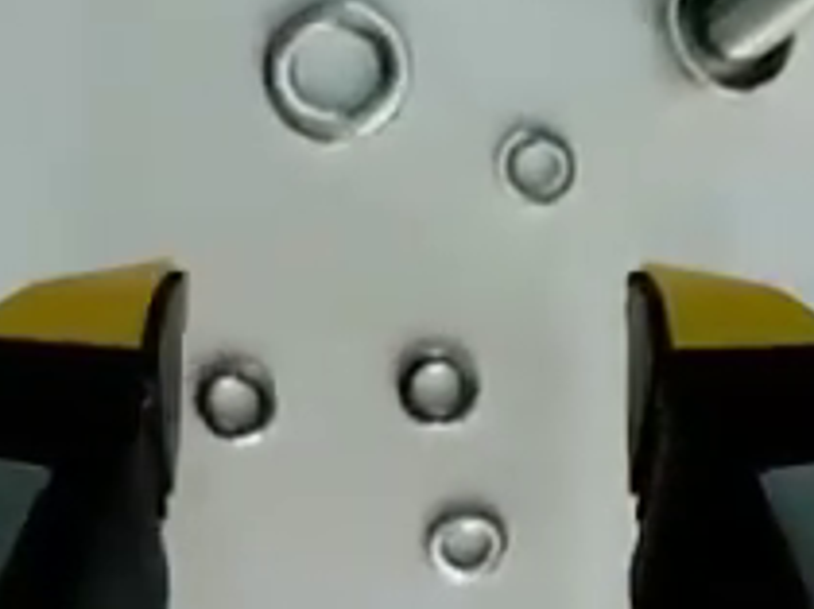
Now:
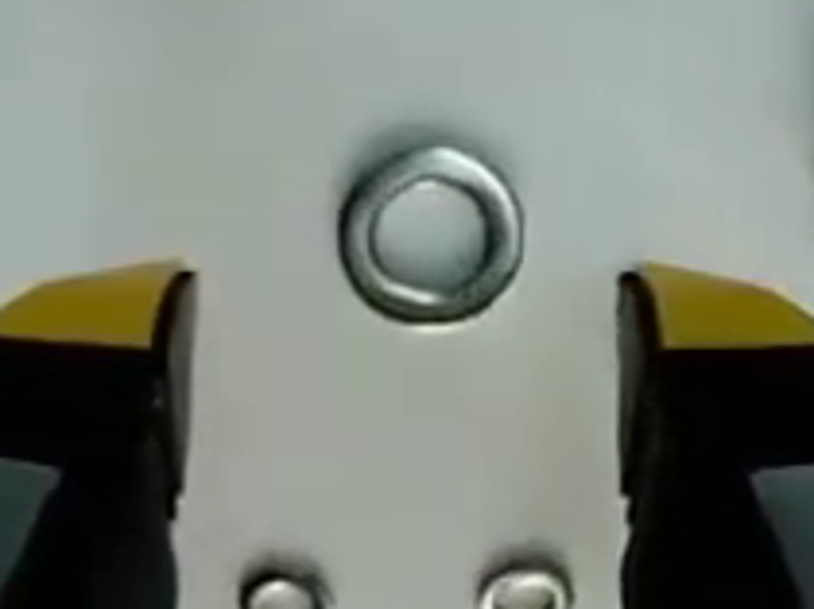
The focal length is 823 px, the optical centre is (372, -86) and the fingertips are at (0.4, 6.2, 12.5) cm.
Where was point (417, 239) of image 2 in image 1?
[327, 71]
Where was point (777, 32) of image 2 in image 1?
out of view
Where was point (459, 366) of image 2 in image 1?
[364, 177]
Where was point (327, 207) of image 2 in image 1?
[253, 50]
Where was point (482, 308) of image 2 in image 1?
[379, 124]
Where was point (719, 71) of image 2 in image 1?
out of view
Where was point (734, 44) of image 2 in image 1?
out of view
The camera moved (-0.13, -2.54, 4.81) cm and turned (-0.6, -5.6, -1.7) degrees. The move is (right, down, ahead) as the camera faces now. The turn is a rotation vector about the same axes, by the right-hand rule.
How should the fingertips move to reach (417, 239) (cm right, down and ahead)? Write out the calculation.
Match in image 1: (327, 71)
Lens distortion: too large to triangulate
Depth by eye: about 14.8 cm
Right of the camera: about 0.9 cm
Down from the camera: about 6.2 cm
From the fingertips = (right, down, depth) - fingertips = (0.9, 6.2, 14.8) - (0.4, 6.2, 12.5) = (0.5, 0.0, 2.3) cm
Between the fingers? no
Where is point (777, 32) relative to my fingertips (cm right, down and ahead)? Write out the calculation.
Match in image 1: out of view, so can't triangulate
Depth by eye: about 16.1 cm
Right of the camera: about 8.7 cm
Down from the camera: about 2.5 cm
From the fingertips = (right, down, depth) - fingertips = (8.7, 2.5, 16.1) - (0.4, 6.2, 12.5) = (8.3, -3.7, 3.6) cm
Between the fingers? no
